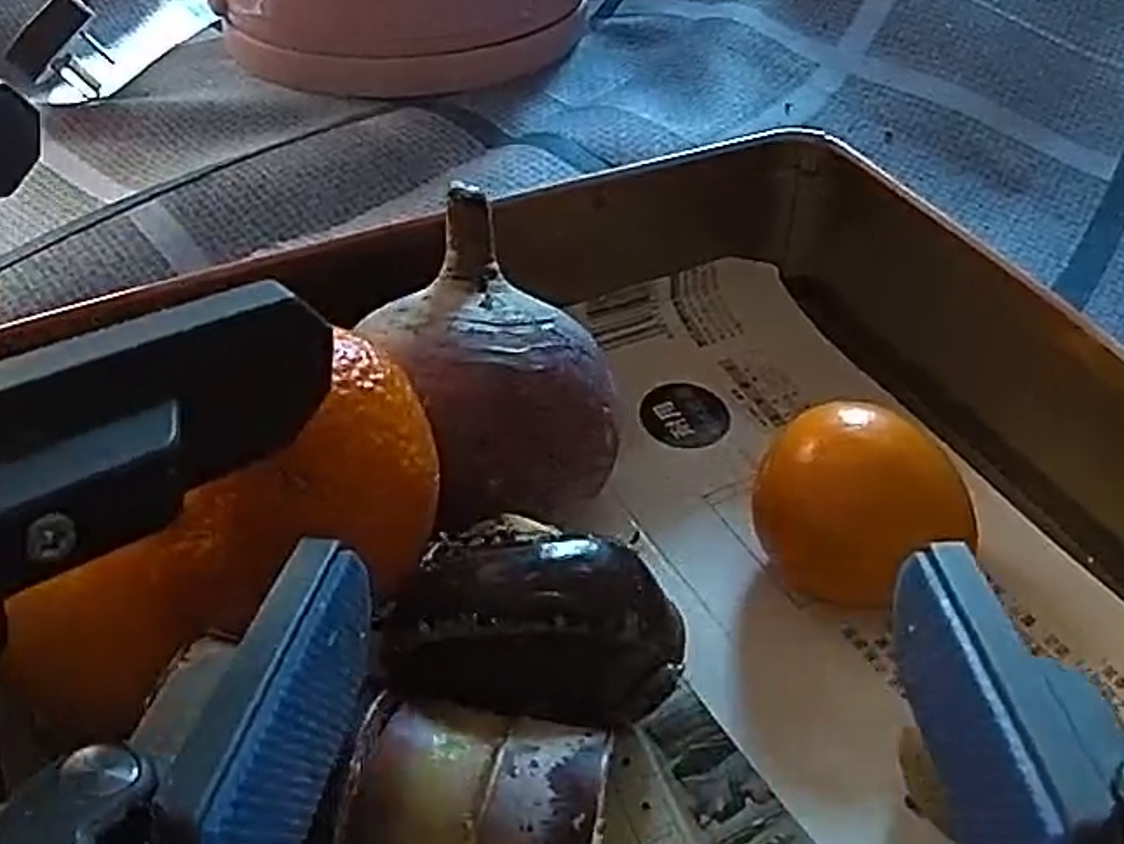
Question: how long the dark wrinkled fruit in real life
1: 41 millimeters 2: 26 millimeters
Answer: 1

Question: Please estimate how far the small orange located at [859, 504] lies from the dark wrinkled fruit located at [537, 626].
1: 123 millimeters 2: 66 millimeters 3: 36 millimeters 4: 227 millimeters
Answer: 2

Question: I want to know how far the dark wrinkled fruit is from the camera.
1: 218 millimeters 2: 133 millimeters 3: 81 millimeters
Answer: 2

